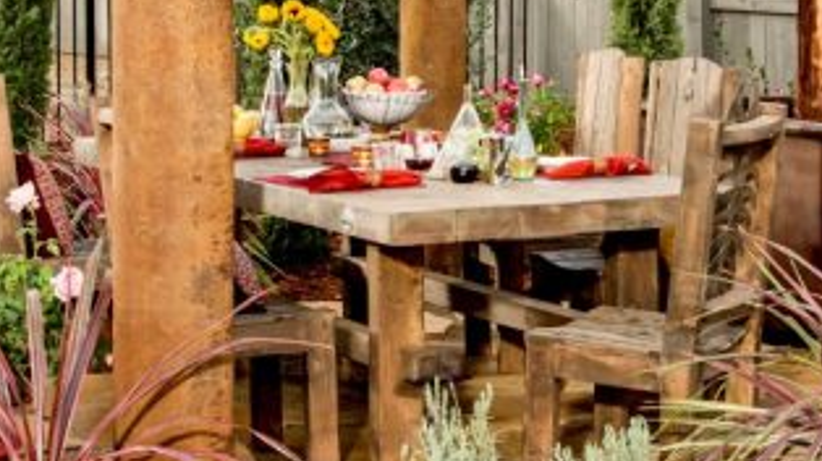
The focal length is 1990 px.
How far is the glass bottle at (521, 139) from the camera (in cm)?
584.2
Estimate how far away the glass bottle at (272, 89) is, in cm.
677.7
